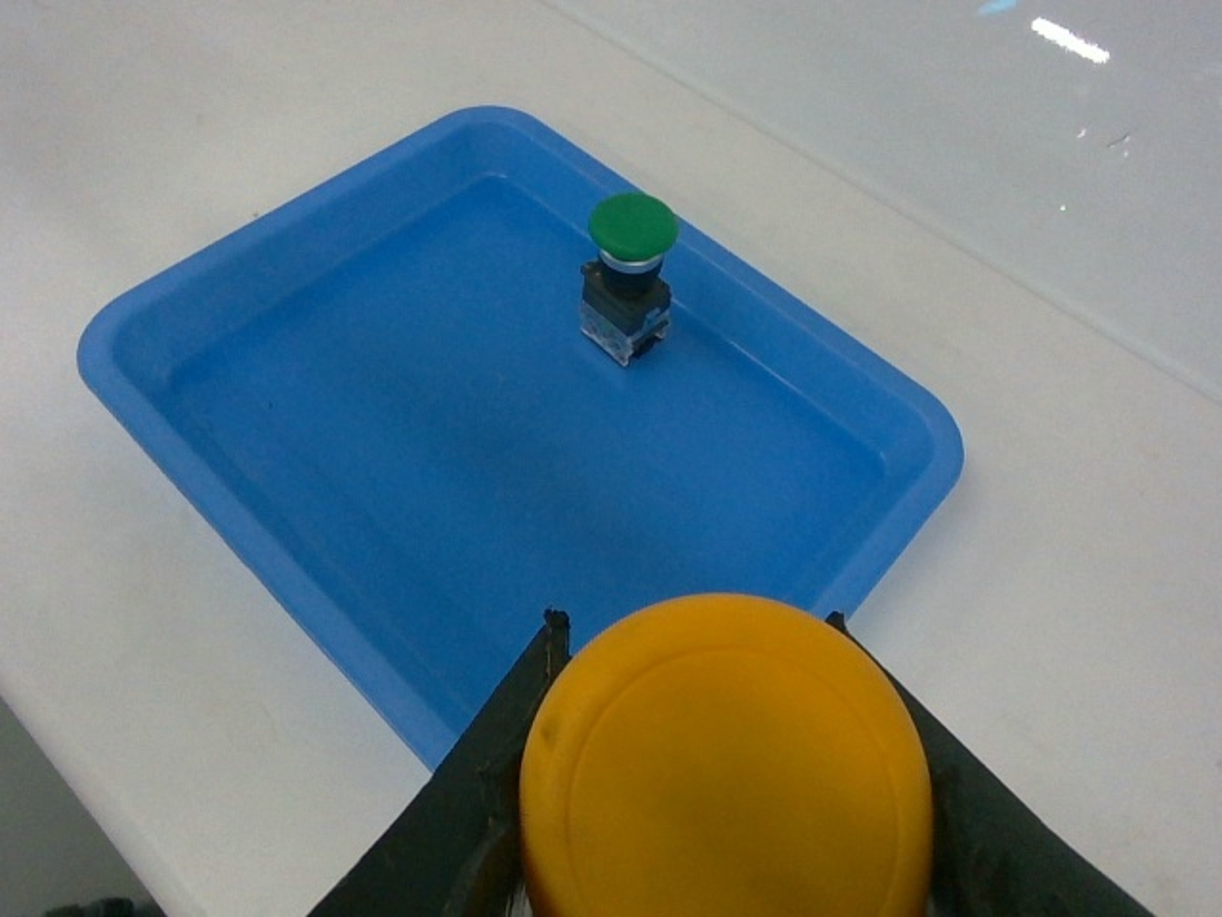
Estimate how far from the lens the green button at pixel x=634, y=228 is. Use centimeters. Approximately 32.0 cm.
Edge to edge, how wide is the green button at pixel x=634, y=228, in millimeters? About 37 mm, judging by the image.
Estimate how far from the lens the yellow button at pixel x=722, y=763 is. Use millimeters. Its depth is about 70 mm.
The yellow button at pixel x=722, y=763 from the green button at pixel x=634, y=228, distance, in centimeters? About 28.2 cm.
